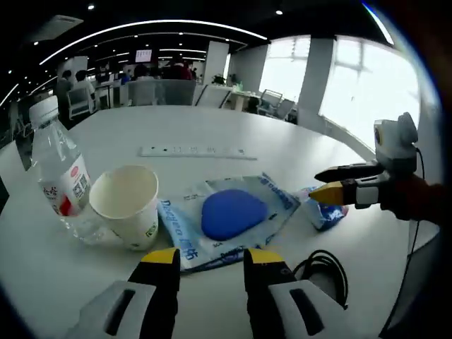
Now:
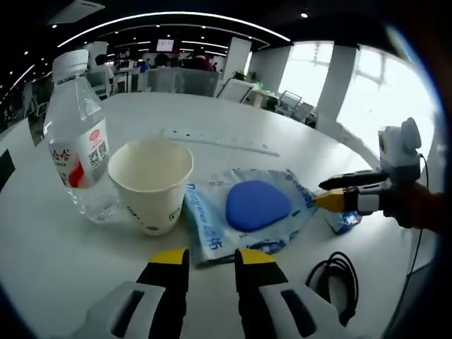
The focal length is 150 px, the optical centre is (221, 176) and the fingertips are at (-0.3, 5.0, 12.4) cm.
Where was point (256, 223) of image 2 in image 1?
[231, 231]
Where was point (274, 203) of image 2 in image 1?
[249, 209]
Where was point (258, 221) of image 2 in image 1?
[233, 229]
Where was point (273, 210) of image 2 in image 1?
[248, 216]
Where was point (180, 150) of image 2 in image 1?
[148, 173]
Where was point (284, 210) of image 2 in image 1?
[260, 214]
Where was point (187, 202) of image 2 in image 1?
[162, 219]
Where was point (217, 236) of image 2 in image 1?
[192, 247]
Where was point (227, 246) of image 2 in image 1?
[202, 255]
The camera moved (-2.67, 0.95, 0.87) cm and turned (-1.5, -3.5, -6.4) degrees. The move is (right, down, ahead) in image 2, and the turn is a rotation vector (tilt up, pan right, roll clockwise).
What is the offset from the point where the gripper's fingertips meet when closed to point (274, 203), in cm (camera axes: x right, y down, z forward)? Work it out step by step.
Match in image 1: (249, 209)
Lens distortion: too large to triangulate
Depth ≈ 19.5 cm
Right of the camera ≈ 7.3 cm
Down from the camera ≈ 3.6 cm
Offset = (right, down, depth) - fingertips = (7.3, 3.6, 19.5) - (-0.3, 5.0, 12.4) = (7.6, -1.4, 7.1) cm
Would the fingertips close on that exact spot? no
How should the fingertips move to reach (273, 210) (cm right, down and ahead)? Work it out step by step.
Match in image 1: (248, 216)
Lens distortion: too large to triangulate
Depth ≈ 18.6 cm
Right of the camera ≈ 6.9 cm
Down from the camera ≈ 4.4 cm
Offset = (right, down, depth) - fingertips = (6.9, 4.4, 18.6) - (-0.3, 5.0, 12.4) = (7.2, -0.6, 6.2) cm
Would the fingertips close on that exact spot? no
